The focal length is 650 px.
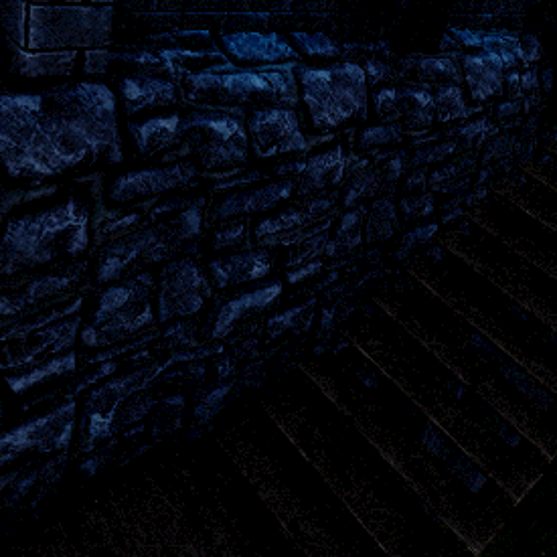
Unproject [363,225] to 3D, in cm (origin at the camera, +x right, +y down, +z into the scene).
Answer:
(78, -49, 591)

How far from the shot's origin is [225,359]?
5.34 meters

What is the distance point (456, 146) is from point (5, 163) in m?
4.07

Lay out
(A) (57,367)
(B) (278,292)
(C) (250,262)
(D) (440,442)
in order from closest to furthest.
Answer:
(A) (57,367) → (C) (250,262) → (B) (278,292) → (D) (440,442)

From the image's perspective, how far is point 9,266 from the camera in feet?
12.3

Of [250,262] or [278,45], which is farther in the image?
[250,262]

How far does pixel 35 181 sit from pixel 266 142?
1485mm

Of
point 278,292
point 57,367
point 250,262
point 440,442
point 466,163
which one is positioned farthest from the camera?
point 440,442

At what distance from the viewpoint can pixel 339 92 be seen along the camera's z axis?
4.71 metres

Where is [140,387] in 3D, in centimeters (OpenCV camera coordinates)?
(-91, 69, 501)

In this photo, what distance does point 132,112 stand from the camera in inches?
151

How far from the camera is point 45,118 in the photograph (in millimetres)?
3506

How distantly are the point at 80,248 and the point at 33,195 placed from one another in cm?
46

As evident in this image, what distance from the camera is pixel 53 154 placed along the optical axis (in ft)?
11.7

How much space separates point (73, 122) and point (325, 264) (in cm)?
270

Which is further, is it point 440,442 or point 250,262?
point 440,442

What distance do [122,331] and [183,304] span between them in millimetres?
431

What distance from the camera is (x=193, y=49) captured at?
4230 mm

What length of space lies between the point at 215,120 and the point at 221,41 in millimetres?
653

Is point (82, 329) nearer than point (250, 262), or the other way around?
point (82, 329)

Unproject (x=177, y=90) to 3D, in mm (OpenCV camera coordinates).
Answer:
(-630, -1195, 4087)

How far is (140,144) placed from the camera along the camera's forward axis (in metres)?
3.90

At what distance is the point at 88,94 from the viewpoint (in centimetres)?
364
